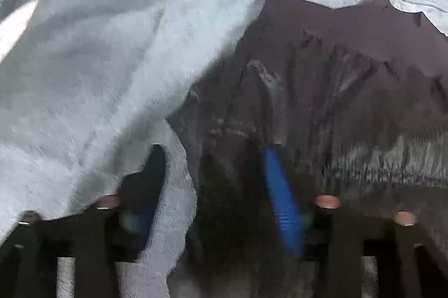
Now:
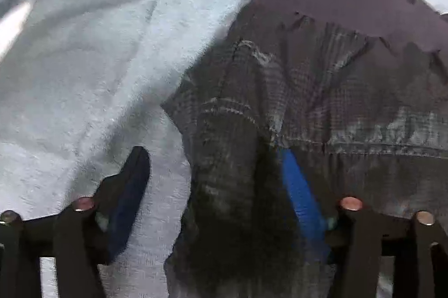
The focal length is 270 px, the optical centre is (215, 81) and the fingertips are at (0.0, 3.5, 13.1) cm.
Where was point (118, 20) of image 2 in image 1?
[124, 26]
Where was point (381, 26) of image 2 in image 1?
[386, 48]
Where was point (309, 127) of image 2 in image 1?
[310, 150]
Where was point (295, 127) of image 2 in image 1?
[297, 150]
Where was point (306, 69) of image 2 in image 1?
[312, 91]
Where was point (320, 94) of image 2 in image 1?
[324, 117]
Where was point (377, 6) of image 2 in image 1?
[383, 26]
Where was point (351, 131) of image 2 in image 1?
[350, 157]
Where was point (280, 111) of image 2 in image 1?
[283, 134]
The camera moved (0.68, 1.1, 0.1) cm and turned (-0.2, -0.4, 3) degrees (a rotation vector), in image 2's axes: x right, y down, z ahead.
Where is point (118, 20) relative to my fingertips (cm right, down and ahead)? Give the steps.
In image 1: (124, 26)
Lens distortion: too large to triangulate
Depth ≈ 26.1 cm
Right of the camera ≈ -10.0 cm
Down from the camera ≈ -6.3 cm
Offset = (right, down, depth) - fingertips = (-10.0, -6.3, 26.1) - (0.0, 3.5, 13.1) = (-10.0, -9.8, 13.0) cm
Between the fingers? no
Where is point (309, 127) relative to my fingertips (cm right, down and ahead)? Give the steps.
In image 1: (310, 150)
Lens distortion: too large to triangulate
Depth ≈ 15.5 cm
Right of the camera ≈ 5.7 cm
Down from the camera ≈ 2.8 cm
Offset = (right, down, depth) - fingertips = (5.7, 2.8, 15.5) - (0.0, 3.5, 13.1) = (5.7, -0.7, 2.4) cm
Between the fingers? no
